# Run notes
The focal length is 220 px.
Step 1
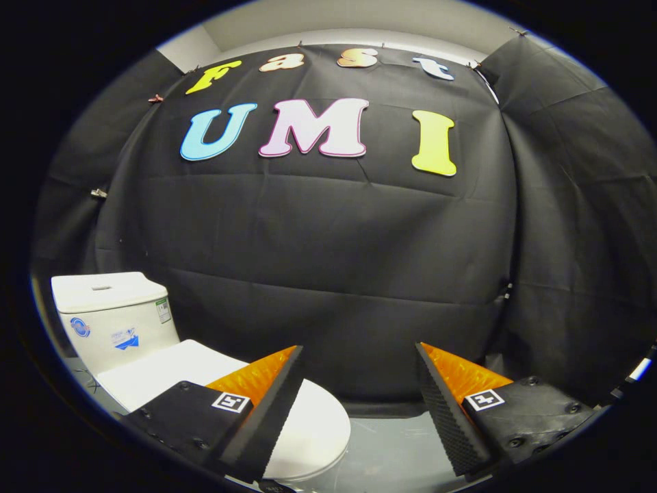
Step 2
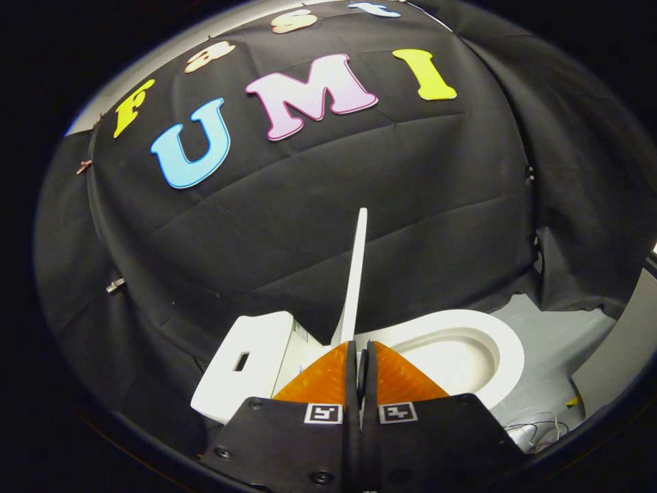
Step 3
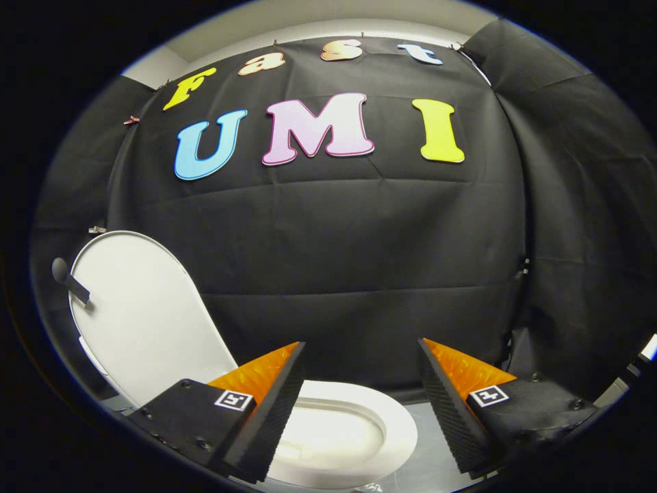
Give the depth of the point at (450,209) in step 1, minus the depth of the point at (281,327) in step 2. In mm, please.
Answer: 168 millimetres
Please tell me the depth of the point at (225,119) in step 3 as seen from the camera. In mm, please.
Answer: Approximately 679 millimetres
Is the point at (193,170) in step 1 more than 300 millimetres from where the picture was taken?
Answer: Yes
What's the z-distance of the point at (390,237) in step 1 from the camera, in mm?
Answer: Approximately 664 millimetres
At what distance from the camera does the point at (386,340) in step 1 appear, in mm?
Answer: Approximately 654 millimetres
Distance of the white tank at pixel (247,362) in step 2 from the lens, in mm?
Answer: Approximately 390 millimetres
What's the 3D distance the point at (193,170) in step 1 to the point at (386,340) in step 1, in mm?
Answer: Approximately 996 millimetres
